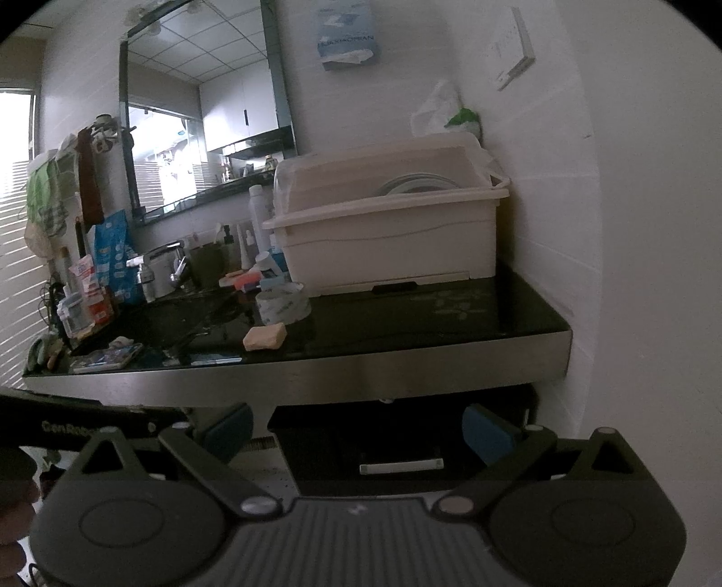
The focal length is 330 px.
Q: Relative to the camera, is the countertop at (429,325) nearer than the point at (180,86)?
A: yes
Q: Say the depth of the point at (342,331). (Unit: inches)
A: 18.4in
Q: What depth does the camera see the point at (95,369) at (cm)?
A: 48.9cm
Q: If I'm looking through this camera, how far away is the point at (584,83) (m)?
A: 0.189m
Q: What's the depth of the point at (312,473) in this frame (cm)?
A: 62.0cm
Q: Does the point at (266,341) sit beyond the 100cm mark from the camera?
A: no
